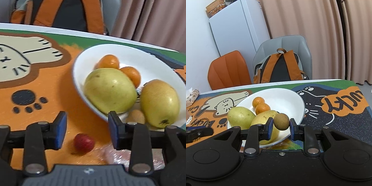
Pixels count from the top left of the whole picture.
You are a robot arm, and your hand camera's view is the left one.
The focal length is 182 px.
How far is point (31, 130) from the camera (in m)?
0.091
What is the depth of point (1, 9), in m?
0.922
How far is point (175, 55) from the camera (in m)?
0.485
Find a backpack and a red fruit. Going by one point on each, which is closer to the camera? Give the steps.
Backpack: at (66, 7), depth ≈ 64.7 cm
Red fruit: at (84, 143), depth ≈ 20.0 cm
Comparison: 20.0 < 64.7
Closer: red fruit
